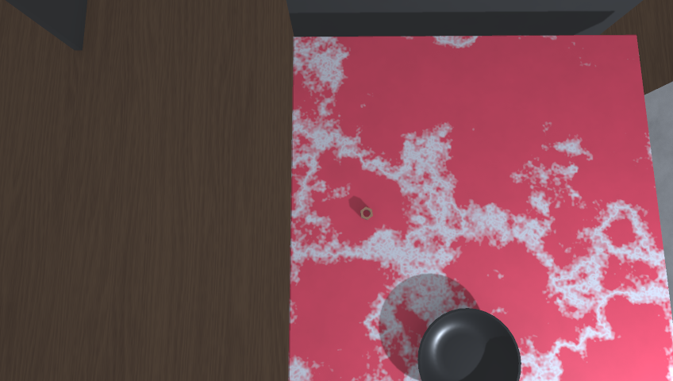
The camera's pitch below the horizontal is 82 degrees.
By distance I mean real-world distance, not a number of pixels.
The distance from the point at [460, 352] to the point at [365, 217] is 21.7 cm.
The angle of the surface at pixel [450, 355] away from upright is 90 degrees.
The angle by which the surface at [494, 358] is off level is 20 degrees.
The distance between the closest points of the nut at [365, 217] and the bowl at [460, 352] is 15.5 cm.
